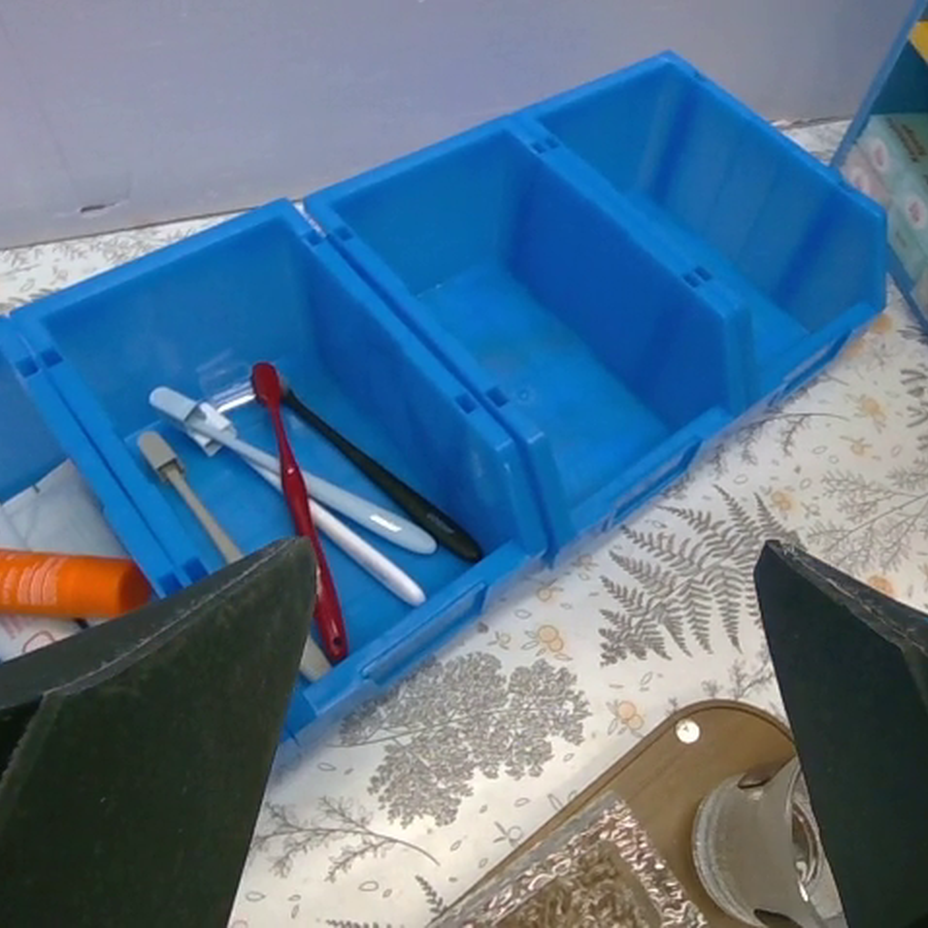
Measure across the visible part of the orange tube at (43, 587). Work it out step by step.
Real size ≈ 2.8 cm
Edges: (42, 614), (45, 554)
Size in the image = √((45 - 42)² + (614 - 554)²) = 60 px
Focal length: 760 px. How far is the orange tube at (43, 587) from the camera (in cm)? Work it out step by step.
Distance from the camera = focal length × real size / size in the image = 760 × 2.8 / 60 = 35.5 cm
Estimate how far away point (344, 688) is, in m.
0.349
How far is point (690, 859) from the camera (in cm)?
35.7
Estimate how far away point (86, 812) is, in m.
0.076
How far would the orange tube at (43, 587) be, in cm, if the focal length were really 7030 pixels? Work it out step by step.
Distance from the camera = focal length × real size / size in the image = 7030 × 2.8 / 60 = 328.1 cm
